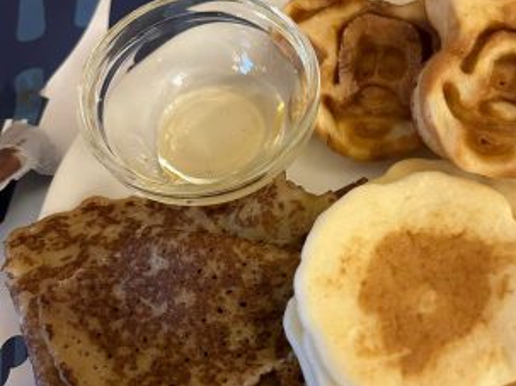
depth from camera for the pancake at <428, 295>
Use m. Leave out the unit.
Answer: 0.414
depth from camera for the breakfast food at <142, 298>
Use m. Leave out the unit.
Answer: 0.434
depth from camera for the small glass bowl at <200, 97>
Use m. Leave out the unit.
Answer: 0.507
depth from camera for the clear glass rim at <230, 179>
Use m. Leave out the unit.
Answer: 0.455
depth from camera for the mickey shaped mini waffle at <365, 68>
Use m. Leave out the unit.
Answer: 0.482
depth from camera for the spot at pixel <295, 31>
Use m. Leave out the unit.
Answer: 0.481
